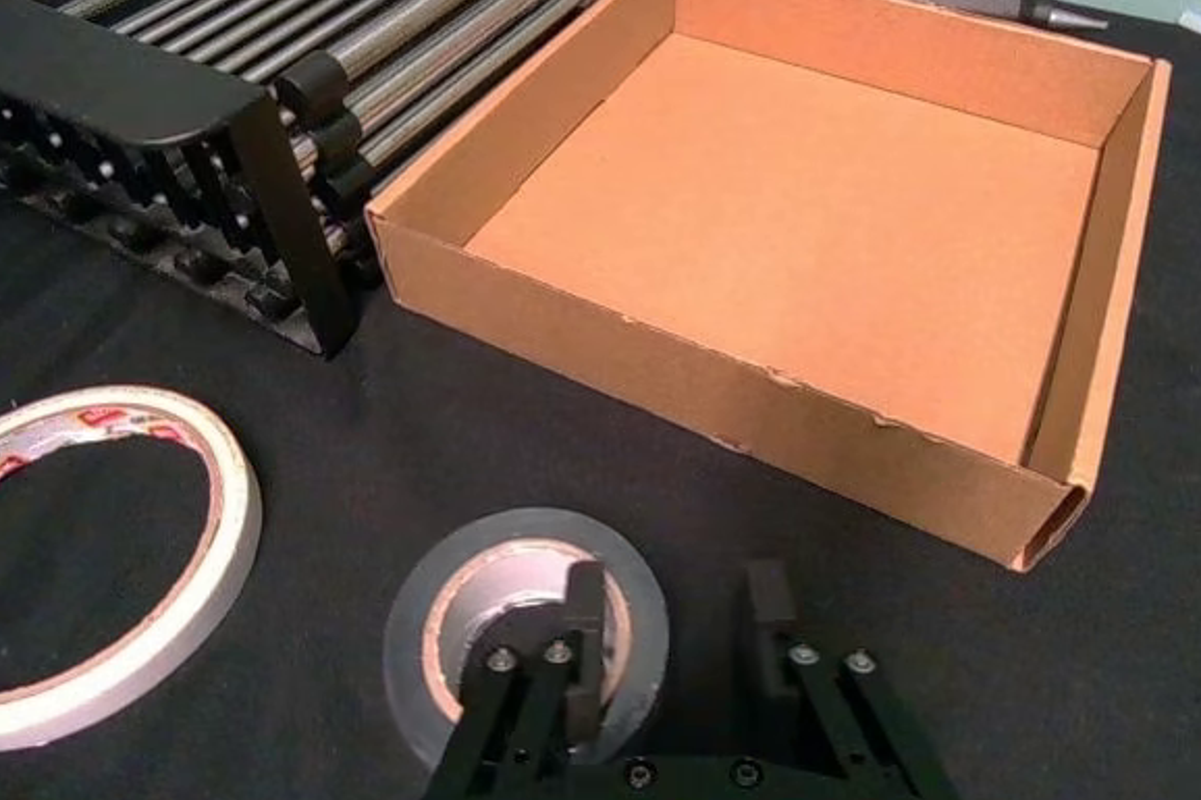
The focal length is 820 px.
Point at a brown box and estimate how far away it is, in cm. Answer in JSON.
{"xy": [753, 406], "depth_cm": 21.0}
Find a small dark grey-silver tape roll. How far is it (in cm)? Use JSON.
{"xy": [416, 647], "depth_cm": 18.1}
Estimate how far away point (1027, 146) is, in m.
0.32
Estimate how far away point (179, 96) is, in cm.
18.7
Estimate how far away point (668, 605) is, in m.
0.20
